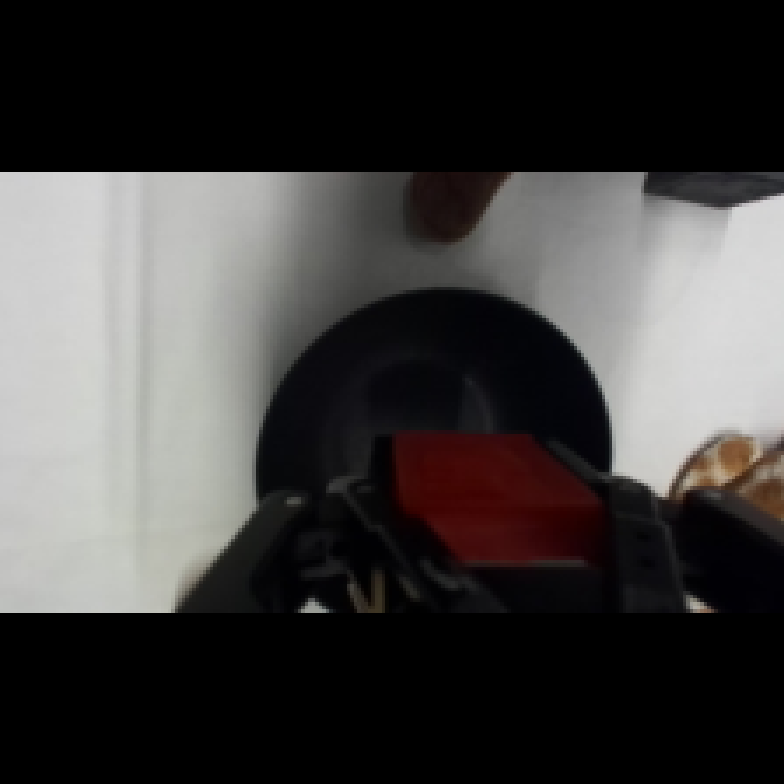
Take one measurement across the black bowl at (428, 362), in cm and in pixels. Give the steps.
Physical size ≈ 14.6 cm
Opposite edges: (275, 399), (592, 375)
Size in pixels = √((592 − 275)² + (399 − 375)²) = 318 px
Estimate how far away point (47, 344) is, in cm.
22.5
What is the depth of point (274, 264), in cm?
23.3
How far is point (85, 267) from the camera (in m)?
0.222
